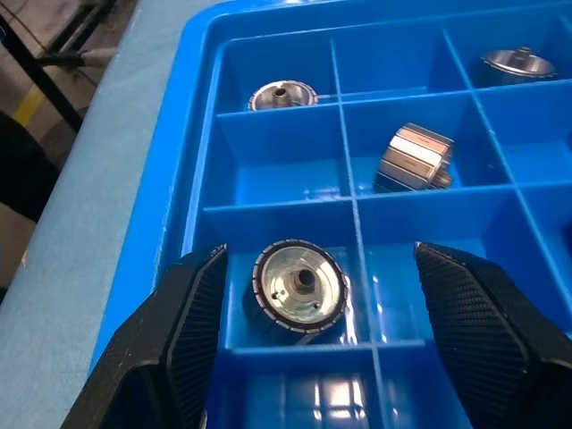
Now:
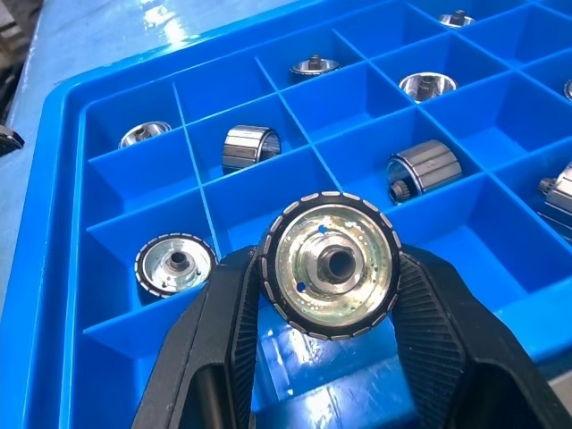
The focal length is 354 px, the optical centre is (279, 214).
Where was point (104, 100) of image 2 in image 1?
[247, 41]
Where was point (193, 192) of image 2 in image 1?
[342, 203]
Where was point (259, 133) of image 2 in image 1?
[440, 146]
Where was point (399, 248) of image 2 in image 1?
on the gripper
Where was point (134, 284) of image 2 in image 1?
[236, 283]
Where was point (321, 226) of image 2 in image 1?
out of view
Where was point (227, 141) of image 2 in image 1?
[394, 143]
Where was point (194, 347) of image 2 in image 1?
on the gripper
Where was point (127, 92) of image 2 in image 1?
[276, 38]
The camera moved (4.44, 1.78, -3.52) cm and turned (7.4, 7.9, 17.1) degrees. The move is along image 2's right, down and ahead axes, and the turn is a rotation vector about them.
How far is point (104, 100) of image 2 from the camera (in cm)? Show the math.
In image 1: (247, 41)
Lens distortion: small
Without the rotation = (247, 41) rotated by (-7.4, -7.9, -17.1) degrees = (158, 113)
Parallax in x = 158 - 104 = 54 px
Pixels from centre = 158 - 279 = -121 px
Depth = (focal length * move right - pixels from centre * move ahead) / parallax = (354 * 4.44 - (-121) * (-3.52)) / 54 = (1571.76 - 425.92) / 54 = 1145.84 / 54 = 21.2 cm
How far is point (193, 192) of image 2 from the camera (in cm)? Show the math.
In image 1: (342, 203)
Lens distortion: small
Without the rotation = (342, 203) rotated by (-7.4, -7.9, -17.1) degrees = (294, 237)
Parallax in x = 294 - 193 = 101 px
Pixels from centre = 294 - 279 = 15 px
Depth = (focal length * move right - pixels from centre * move ahead) / parallax = (354 * 4.44 - 15 * (-3.52)) / 101 = (1571.76 - (-52.8)) / 101 = 1624.56 / 101 = 16.1 cm
